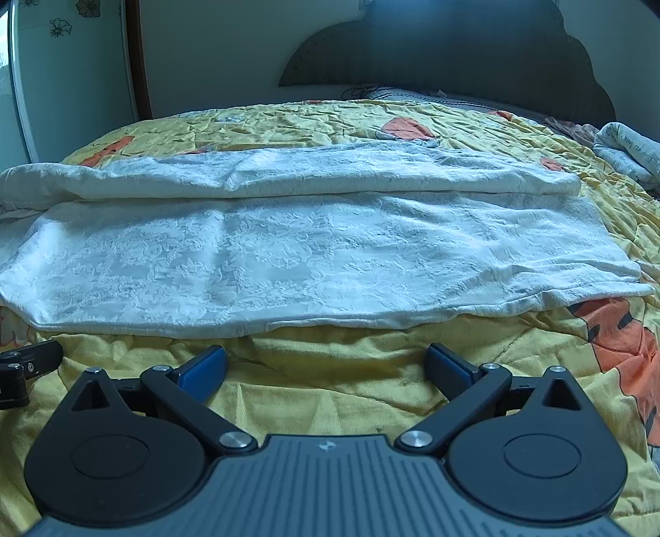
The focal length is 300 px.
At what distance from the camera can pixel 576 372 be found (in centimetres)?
12.1

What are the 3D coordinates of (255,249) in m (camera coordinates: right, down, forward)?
(-0.044, -0.017, 0.193)

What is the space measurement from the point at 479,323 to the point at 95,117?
59.40 inches

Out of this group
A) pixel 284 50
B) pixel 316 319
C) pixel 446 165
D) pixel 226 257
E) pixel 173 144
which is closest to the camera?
pixel 316 319

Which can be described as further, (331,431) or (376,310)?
(376,310)

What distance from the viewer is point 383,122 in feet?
1.63

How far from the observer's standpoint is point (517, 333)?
0.14 metres

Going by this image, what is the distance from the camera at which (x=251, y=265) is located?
178 mm

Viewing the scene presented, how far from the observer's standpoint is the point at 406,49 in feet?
3.61

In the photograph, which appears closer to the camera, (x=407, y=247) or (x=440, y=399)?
(x=440, y=399)

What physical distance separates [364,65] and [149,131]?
3.486 feet

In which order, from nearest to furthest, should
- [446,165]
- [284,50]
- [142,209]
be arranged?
[142,209] < [446,165] < [284,50]

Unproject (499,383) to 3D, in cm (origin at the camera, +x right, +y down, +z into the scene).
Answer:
(4.8, 3.0, 7.2)

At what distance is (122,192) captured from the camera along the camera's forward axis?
0.24m

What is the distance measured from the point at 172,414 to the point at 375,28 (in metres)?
1.53

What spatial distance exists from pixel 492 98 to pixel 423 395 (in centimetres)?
164.6

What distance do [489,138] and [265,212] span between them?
17.92 inches

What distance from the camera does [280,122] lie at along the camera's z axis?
492mm

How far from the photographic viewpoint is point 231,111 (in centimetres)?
63.0

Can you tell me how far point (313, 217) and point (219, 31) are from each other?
1484 mm

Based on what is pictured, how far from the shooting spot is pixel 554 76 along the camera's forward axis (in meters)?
1.05

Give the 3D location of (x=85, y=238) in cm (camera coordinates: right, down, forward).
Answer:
(-21.1, -3.3, 20.9)

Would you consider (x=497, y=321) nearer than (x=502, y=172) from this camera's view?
Yes
